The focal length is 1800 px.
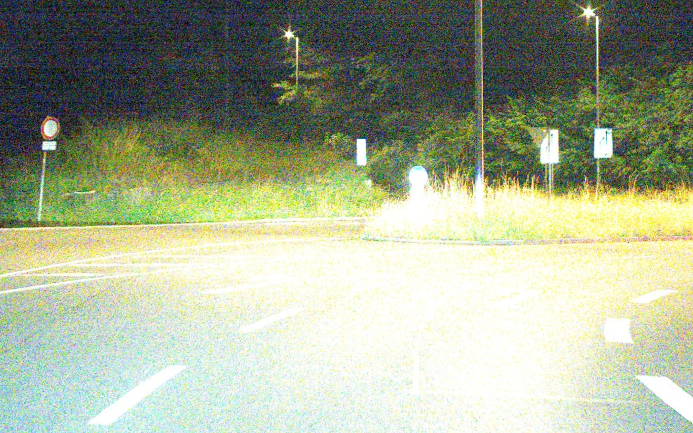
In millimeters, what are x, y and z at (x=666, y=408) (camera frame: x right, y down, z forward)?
(2160, 1287, 12153)

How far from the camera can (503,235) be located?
37369 mm

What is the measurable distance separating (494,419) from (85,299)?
29.7 ft

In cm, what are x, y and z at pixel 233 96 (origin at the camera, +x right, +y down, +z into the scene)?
(-431, -456, 6885)

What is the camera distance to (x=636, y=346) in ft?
55.2

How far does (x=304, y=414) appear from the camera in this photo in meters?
11.2

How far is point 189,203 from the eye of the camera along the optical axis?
158ft

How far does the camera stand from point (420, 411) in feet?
37.9

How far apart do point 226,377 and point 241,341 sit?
274 centimetres

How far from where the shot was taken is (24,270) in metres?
24.2

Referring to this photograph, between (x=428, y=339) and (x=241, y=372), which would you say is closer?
(x=241, y=372)

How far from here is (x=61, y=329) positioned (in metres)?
16.2

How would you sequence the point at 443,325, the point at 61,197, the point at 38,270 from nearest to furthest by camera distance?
1. the point at 443,325
2. the point at 38,270
3. the point at 61,197

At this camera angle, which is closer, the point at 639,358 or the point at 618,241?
the point at 639,358

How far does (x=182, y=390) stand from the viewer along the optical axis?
40.1 feet

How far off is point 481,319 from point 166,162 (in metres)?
30.6

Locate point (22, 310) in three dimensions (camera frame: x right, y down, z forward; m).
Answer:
(-3.21, 0.93, 17.90)

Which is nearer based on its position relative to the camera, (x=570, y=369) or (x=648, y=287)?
(x=570, y=369)

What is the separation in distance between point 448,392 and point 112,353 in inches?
130

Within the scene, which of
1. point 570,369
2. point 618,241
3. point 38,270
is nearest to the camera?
point 570,369

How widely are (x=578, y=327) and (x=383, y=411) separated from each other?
734 cm

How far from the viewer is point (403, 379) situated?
13353mm

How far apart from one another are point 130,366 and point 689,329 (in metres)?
7.40
